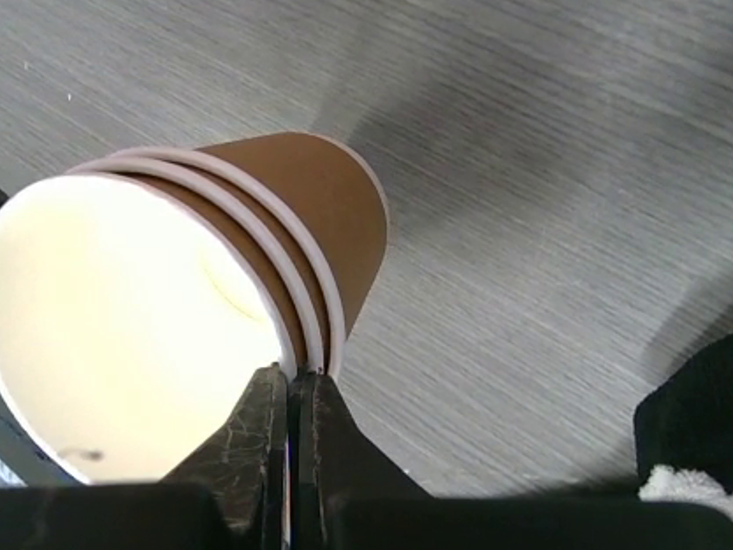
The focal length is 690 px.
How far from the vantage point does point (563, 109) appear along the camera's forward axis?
0.765ft

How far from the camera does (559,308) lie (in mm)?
256

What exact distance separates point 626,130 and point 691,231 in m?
0.038

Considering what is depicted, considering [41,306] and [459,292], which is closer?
[41,306]

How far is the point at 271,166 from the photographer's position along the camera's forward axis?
17.7 centimetres

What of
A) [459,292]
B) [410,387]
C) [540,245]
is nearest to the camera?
[540,245]

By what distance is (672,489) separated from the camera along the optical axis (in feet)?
0.617

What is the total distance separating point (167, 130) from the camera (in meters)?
0.319

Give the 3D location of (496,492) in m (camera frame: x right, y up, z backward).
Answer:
(0.056, -0.094, -0.297)

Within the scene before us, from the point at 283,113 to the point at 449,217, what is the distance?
0.082m

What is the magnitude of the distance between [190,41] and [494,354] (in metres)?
0.184

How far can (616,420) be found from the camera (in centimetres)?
26.0

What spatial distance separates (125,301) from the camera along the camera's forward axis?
0.626 ft

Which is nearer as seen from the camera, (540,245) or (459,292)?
(540,245)

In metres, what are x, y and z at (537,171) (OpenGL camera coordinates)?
(0.058, 0.036, -0.244)

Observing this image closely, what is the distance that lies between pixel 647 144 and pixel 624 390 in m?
0.088

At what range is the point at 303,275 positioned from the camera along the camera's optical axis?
148 mm

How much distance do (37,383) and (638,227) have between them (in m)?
0.191

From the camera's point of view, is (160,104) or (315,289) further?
(160,104)

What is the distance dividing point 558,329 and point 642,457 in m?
0.060

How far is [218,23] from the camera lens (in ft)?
0.938

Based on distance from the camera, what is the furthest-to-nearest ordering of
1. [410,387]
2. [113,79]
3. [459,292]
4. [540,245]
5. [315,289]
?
[113,79] → [410,387] → [459,292] → [540,245] → [315,289]

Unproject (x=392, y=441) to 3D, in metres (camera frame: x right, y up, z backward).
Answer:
(0.012, -0.077, -0.315)
